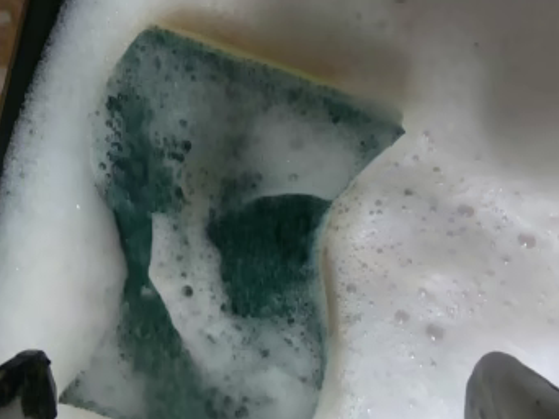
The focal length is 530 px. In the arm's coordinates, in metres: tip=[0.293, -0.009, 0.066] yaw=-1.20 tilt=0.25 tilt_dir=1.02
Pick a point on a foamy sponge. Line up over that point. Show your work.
Foamy sponge: pixel (236, 143)
Spot straight below the gripper: (286, 277)
Offset right in the picture ≈ -0.013 m
Offset up in the picture ≈ 0.036 m
Picture right, in the arm's axes = (cos(yaw), sin(yaw)) = (cos(-1.20), sin(-1.20)) = (0.362, -0.932)
Picture up, in the arm's axes = (-sin(yaw), cos(yaw)) = (0.932, 0.362)
Move = offset right * picture right + offset up * picture up = -0.013 * (0.362, -0.932) + 0.036 * (0.932, 0.362) = (0.029, 0.025) m
Target = tip + move = (0.293, -0.009) + (0.029, 0.025) = (0.322, 0.016) m
Length of the move = sqrt(0.029^2 + 0.025^2) = 0.038 m
Already lined up (within 0.02 m)? 0.038 >= 0.02, so no
